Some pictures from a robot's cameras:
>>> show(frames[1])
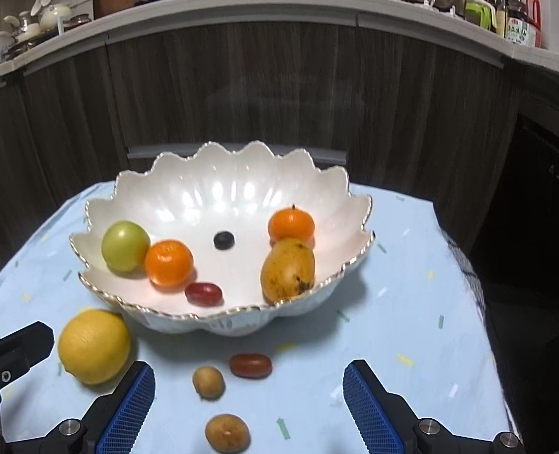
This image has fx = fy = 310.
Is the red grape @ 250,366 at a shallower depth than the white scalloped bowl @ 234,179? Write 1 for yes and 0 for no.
1
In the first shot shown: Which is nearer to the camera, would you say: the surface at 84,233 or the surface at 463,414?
the surface at 463,414
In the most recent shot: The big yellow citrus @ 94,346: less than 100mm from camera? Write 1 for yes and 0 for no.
0
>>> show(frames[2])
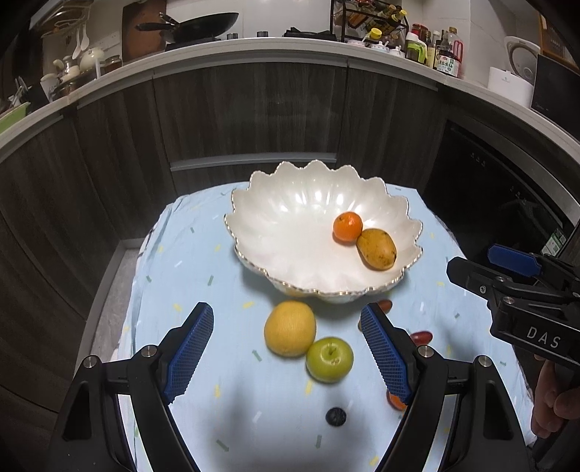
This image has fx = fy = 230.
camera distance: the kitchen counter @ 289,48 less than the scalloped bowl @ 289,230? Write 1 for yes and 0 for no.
0
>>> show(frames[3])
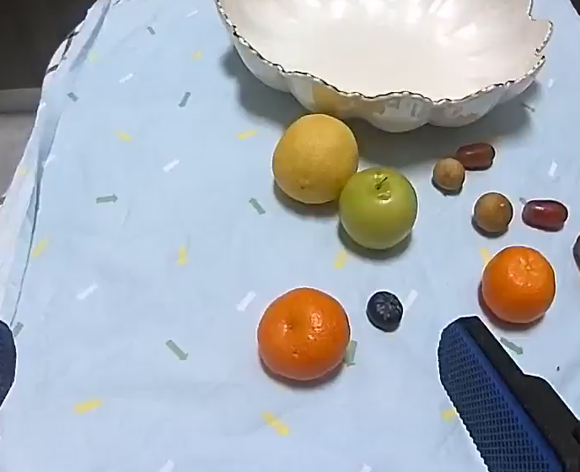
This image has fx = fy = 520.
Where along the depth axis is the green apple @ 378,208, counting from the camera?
295mm
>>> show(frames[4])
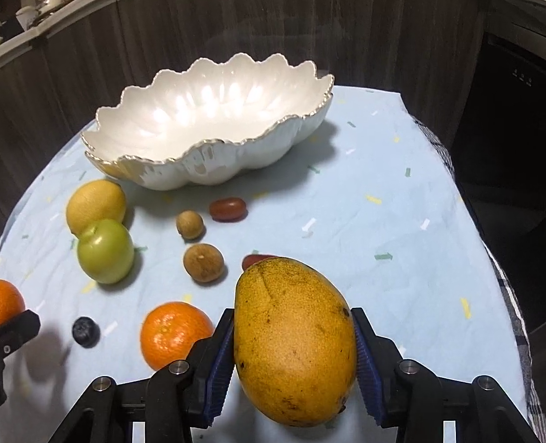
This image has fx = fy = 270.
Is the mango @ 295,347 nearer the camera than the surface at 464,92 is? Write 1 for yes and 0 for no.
1
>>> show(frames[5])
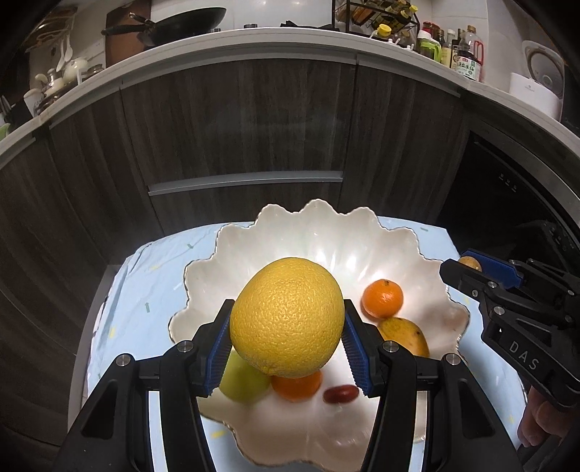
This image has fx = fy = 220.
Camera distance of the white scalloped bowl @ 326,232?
278mm
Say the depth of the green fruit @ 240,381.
145mm
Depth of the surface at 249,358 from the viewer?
83mm
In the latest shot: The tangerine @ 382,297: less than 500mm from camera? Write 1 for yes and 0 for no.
1
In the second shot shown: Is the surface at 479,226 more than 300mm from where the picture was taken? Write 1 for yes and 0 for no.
1
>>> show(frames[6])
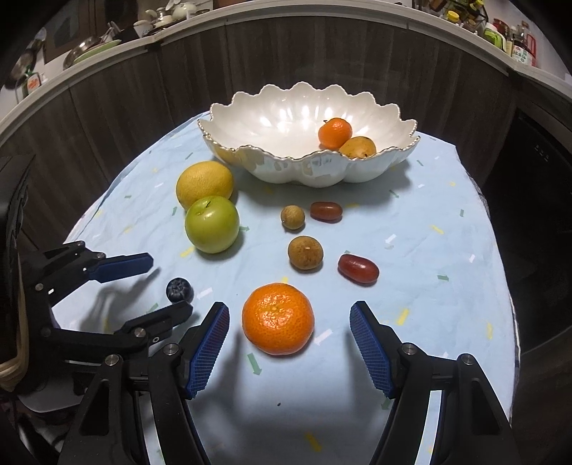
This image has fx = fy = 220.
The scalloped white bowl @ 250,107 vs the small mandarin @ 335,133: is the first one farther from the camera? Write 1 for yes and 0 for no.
1
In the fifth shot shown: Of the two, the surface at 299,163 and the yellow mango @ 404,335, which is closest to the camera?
the yellow mango @ 404,335
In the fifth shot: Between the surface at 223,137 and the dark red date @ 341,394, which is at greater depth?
the surface at 223,137
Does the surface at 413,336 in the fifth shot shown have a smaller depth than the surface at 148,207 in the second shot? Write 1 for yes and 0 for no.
1
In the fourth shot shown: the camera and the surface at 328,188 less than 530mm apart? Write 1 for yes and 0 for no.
1
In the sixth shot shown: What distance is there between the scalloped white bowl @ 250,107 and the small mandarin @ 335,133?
161mm
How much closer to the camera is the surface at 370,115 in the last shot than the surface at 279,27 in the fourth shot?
278mm
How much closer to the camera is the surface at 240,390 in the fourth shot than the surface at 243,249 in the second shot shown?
149mm
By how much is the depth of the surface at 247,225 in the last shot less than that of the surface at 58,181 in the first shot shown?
629mm
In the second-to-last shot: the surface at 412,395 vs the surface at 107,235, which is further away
the surface at 107,235
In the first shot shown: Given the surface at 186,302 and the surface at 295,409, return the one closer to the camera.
the surface at 295,409
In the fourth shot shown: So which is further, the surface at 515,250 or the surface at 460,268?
the surface at 515,250
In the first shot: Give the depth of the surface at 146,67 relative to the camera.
627mm
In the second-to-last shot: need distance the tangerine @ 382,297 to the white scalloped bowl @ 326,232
109mm
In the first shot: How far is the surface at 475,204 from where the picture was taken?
710mm
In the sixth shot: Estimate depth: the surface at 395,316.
147mm
